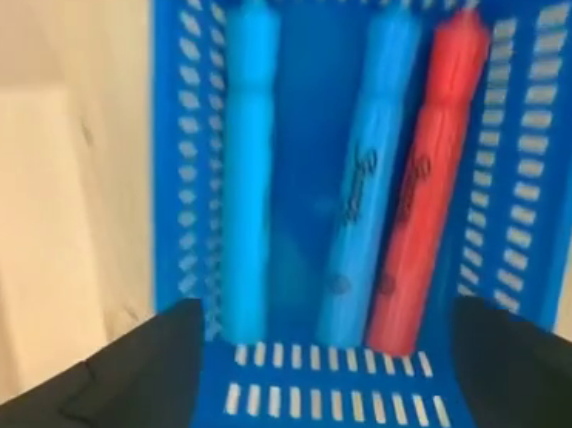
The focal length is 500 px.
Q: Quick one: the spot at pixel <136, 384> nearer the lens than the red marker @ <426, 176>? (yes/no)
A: Yes
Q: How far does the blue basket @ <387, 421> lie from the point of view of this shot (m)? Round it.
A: The depth is 0.16m.
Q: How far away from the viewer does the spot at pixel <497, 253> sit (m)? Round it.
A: Maybe 0.16m.
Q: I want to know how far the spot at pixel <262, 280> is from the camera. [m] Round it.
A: I'd say 0.19m.
